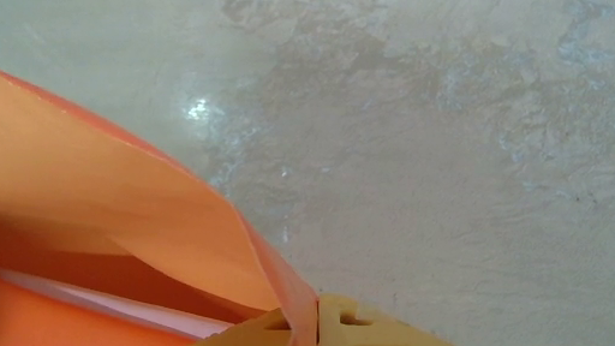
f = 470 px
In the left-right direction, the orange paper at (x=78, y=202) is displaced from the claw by 6.0 centimeters to the left.
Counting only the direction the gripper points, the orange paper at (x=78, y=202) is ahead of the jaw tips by 2.8 centimeters.
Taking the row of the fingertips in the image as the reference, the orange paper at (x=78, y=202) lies above it.
